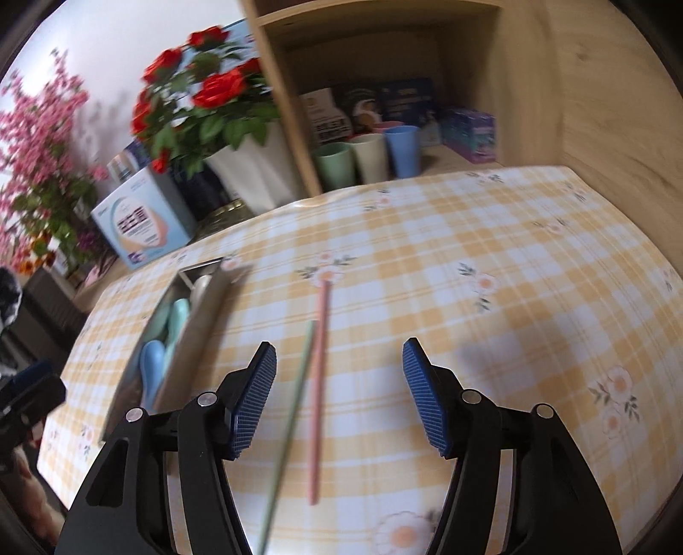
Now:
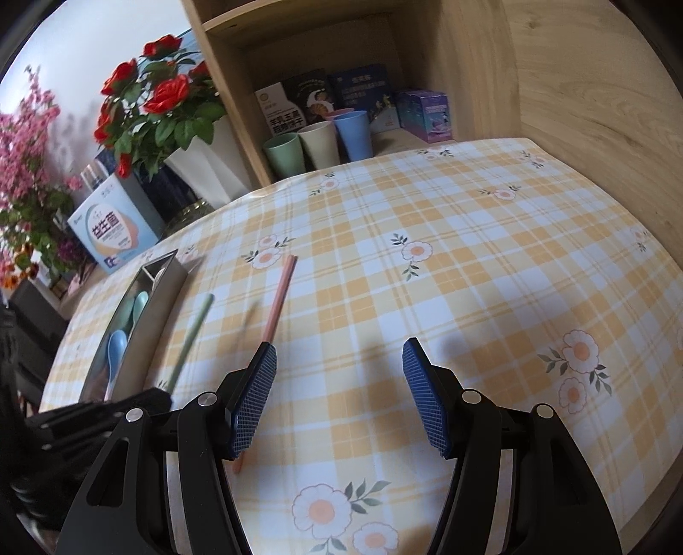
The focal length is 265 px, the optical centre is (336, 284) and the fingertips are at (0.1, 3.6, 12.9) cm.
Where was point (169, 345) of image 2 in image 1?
[217, 363]
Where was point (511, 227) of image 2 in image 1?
[563, 263]
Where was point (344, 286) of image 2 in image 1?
[417, 315]
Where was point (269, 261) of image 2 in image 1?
[330, 280]
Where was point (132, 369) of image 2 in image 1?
[175, 387]
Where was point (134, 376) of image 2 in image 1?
[177, 394]
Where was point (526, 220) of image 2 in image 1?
[575, 256]
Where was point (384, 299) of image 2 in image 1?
[457, 331]
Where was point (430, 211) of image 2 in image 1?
[491, 242]
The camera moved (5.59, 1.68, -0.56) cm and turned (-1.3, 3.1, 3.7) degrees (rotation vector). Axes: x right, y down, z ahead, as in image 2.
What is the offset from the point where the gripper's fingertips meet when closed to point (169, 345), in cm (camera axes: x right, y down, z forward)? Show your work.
Match in image 1: (217, 363)
Lens distortion: too large to triangulate
Depth ≈ 25.6 cm
Right of the camera ≈ -19.3 cm
Down from the camera ≈ 7.1 cm
Offset = (right, down, depth) - fingertips = (-19.3, 7.1, 25.6) - (0.1, 3.6, 12.9) = (-19.4, 3.5, 12.7) cm
Is that point where the fingertips would close? no
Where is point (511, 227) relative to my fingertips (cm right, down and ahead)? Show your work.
Match in image 1: (563, 263)
Lens distortion: too large to triangulate
Depth ≈ 23.5 cm
Right of the camera ≈ 18.8 cm
Down from the camera ≈ -6.1 cm
Offset = (right, down, depth) - fingertips = (18.8, -6.1, 23.5) - (0.1, 3.6, 12.9) = (18.7, -9.7, 10.6) cm
Is that point where the fingertips would close? no
